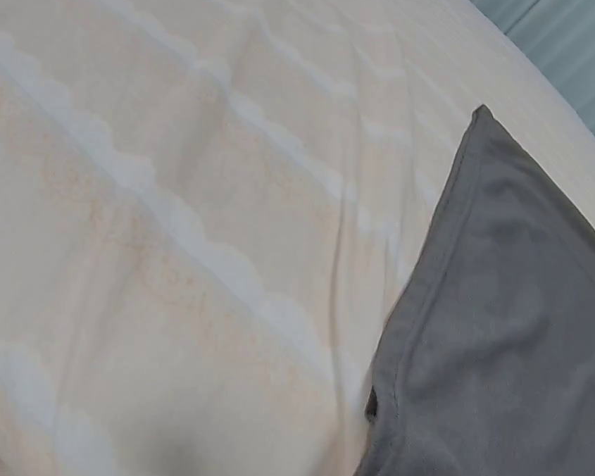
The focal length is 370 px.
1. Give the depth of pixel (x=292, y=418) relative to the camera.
0.112 m or so.
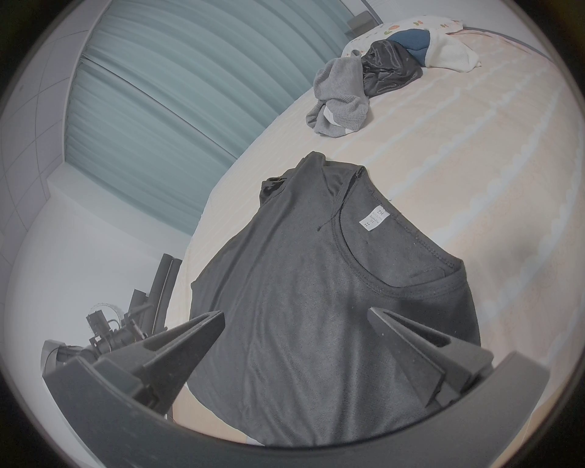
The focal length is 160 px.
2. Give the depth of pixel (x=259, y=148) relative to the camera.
0.788 m or so.
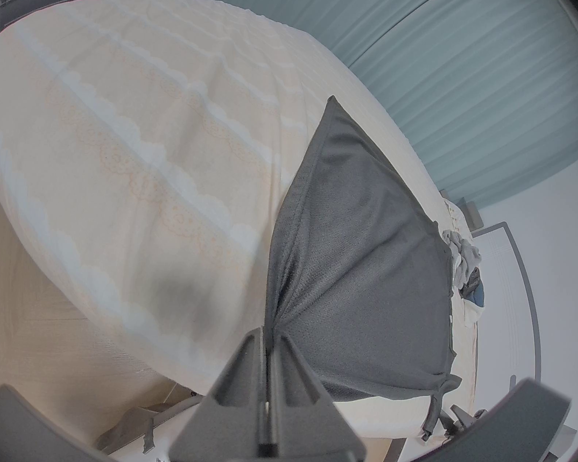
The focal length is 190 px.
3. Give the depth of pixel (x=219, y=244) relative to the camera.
0.107 m or so.
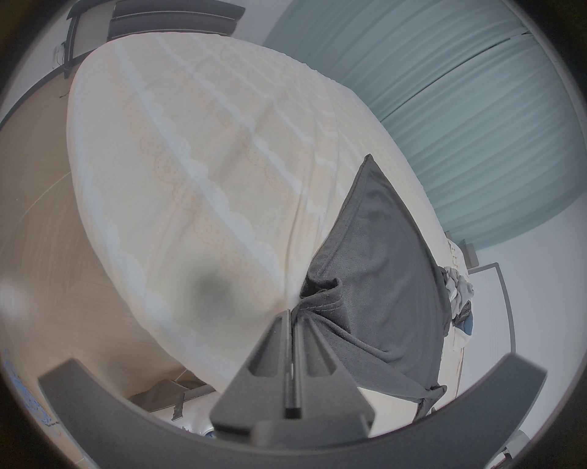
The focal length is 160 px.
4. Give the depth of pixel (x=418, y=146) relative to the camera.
1.052 m or so.
